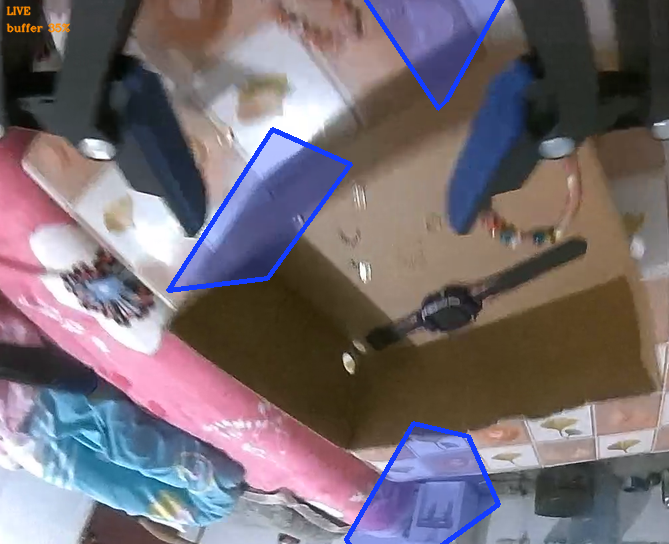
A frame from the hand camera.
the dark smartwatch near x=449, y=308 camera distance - 13.3 inches.
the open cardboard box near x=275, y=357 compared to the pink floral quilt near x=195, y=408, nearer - The open cardboard box.
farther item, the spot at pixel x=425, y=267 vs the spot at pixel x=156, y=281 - The spot at pixel x=156, y=281.
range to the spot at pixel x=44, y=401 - 23.0 inches.
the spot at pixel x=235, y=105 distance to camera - 10.7 inches.
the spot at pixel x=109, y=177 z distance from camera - 13.0 inches.
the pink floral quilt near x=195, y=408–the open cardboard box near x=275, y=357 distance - 13.3 inches.
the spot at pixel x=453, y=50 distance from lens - 8.4 inches.
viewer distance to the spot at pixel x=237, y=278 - 13.9 inches.
